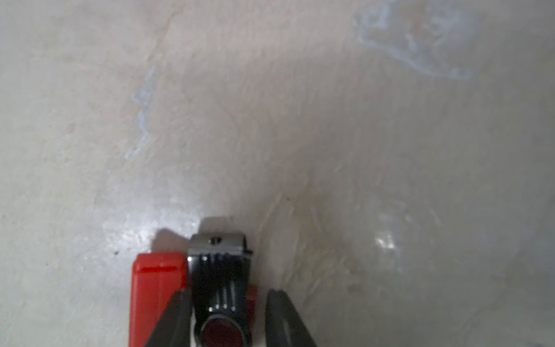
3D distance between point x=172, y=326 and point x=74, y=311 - 6.2 centimeters
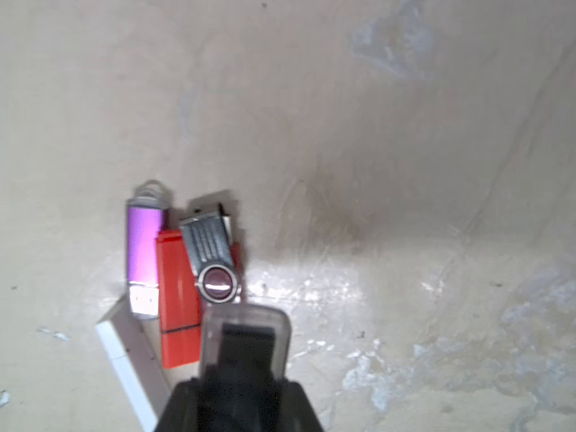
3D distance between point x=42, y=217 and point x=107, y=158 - 4.3 centimeters
